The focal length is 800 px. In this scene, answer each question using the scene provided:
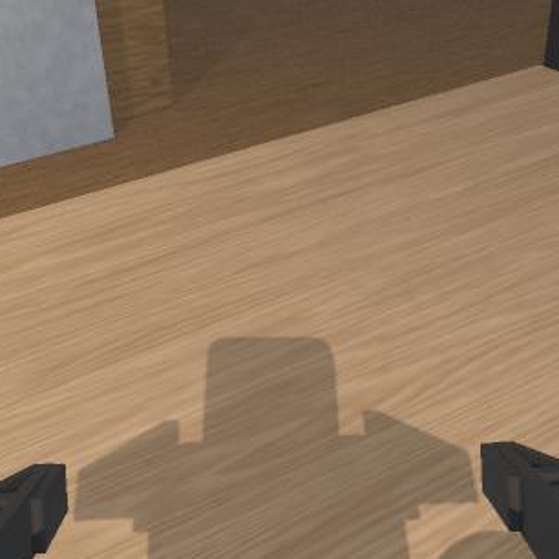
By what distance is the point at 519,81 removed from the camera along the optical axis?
1.002 meters

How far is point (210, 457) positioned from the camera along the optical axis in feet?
1.630

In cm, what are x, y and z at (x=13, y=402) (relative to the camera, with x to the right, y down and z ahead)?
(-17.8, 8.2, 54.1)

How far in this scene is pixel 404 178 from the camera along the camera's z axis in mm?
793

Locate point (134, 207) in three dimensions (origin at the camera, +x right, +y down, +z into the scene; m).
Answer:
(-0.139, -0.069, 0.761)

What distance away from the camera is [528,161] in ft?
2.669

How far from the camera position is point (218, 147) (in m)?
2.628

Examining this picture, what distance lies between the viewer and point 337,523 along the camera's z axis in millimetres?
455

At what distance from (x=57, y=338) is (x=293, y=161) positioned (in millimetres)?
340

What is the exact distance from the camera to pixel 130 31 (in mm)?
2705

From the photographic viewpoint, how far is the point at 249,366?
56.5 centimetres

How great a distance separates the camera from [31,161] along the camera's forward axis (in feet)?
8.479

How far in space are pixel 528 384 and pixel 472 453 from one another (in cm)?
7.7

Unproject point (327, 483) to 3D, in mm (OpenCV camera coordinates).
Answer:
(28, 117, 478)
